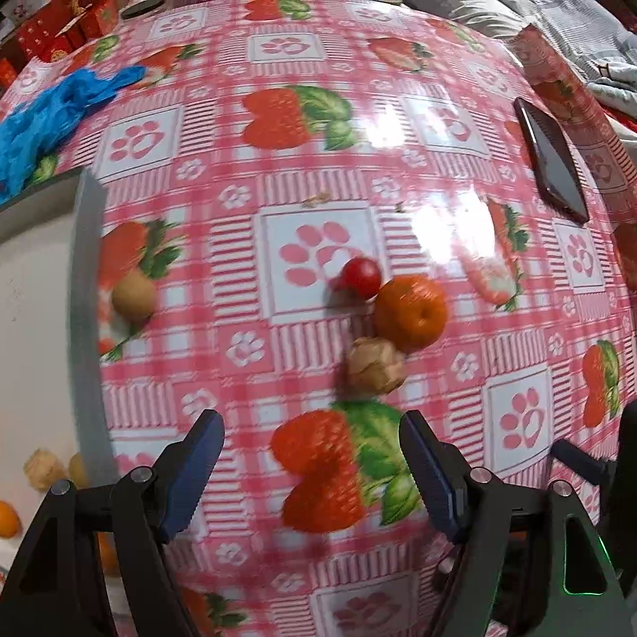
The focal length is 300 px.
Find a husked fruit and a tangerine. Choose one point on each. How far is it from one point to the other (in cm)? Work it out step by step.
Husked fruit: at (374, 365), depth ~ 14.3 cm
Tangerine: at (411, 313), depth ~ 13.8 cm
Difference across the image ~ 3.0 cm
Depth difference = 14.3 - 13.8 = 0.5 cm
Straight-line distance = sqrt(difference across the image**2 + depth difference**2) = sqrt(3.0**2 + 0.5**2) = 3.0 cm
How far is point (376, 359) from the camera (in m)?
0.14
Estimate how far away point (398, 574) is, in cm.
15.1
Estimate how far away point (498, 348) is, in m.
0.17
